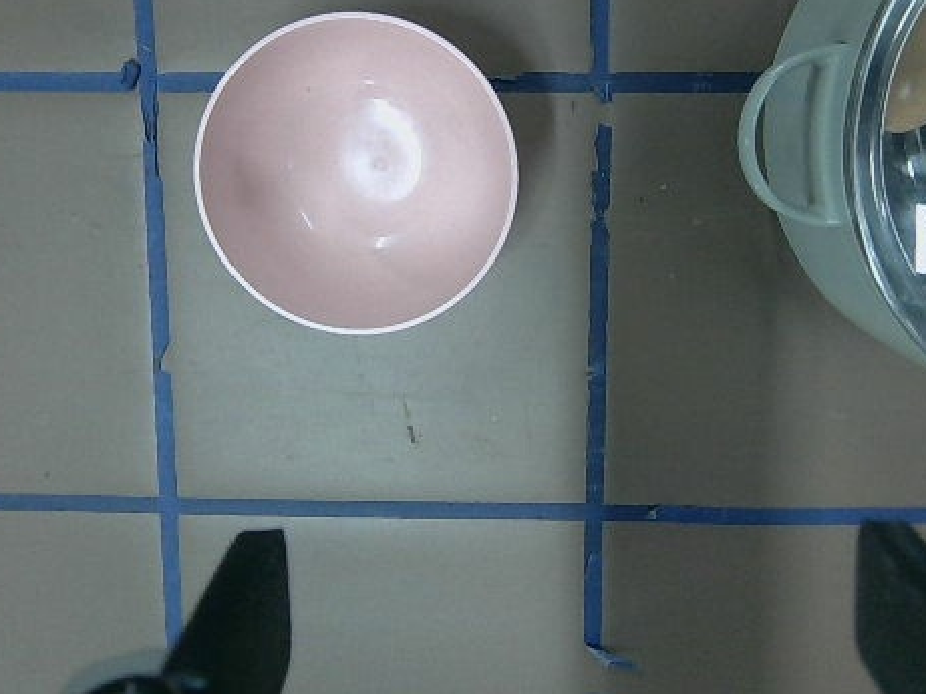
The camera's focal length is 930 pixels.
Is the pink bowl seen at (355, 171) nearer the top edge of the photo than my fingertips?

Yes

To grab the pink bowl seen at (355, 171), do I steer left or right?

Left

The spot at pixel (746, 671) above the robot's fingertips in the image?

No

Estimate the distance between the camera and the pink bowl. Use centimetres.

About 48.7cm

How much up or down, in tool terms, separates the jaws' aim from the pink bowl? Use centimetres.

Up: 4.6cm

